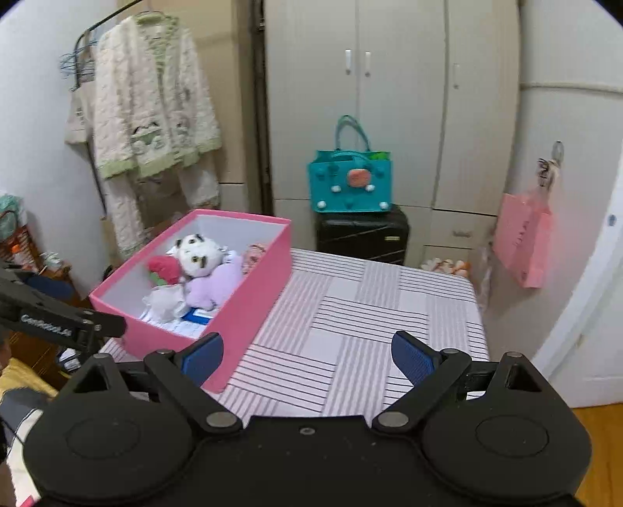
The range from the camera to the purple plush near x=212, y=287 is 44 centimetres.
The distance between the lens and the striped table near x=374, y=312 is 46 centimetres.
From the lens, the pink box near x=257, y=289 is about 40 centimetres away.
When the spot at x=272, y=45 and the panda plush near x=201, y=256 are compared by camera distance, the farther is the spot at x=272, y=45.
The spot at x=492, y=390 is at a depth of 6 centimetres.
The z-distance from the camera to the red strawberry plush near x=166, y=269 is 43 centimetres.
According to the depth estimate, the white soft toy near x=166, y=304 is 41 centimetres from the camera.
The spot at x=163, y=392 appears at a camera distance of 7 centimetres.
